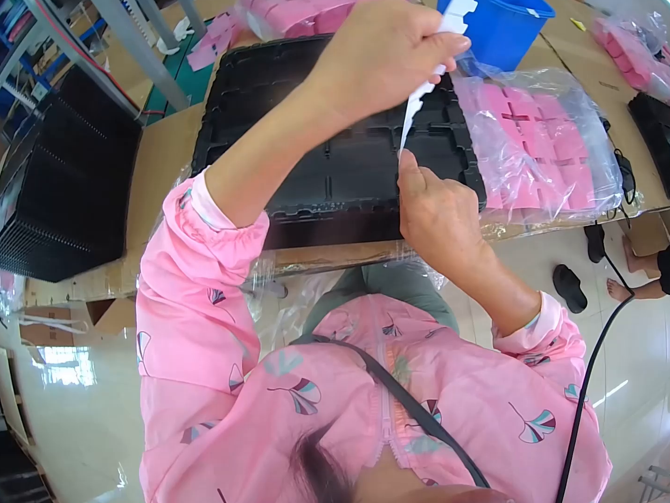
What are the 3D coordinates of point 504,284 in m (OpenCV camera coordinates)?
(0.155, 0.031, 0.229)

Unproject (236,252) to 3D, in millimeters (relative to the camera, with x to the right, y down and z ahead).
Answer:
(-77, 1, 213)

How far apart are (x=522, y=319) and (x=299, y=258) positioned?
318 millimetres

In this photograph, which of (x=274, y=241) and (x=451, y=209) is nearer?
(x=451, y=209)

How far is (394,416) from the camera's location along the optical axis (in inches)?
8.07

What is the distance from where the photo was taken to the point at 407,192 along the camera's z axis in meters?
0.223

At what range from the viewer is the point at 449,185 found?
0.221 m

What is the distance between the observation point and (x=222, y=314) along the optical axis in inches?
9.00

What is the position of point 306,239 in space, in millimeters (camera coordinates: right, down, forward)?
(-44, -19, 438)

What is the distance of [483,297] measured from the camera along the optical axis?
0.772 feet

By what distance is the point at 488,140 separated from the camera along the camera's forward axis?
383mm

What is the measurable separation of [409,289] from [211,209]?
46.2 centimetres

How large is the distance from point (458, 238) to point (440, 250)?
0.059ft

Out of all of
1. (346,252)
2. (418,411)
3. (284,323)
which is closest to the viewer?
(418,411)

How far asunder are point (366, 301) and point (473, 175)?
0.274m

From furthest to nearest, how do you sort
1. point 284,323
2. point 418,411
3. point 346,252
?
point 284,323 → point 346,252 → point 418,411

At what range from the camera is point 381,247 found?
43.0cm

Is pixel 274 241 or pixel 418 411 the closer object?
pixel 418 411

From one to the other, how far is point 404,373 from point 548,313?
0.168m

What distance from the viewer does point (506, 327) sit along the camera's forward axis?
10.22 inches

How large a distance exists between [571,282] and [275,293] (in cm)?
135.4

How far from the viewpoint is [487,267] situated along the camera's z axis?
0.225 meters

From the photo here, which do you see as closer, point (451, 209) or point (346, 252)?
point (451, 209)
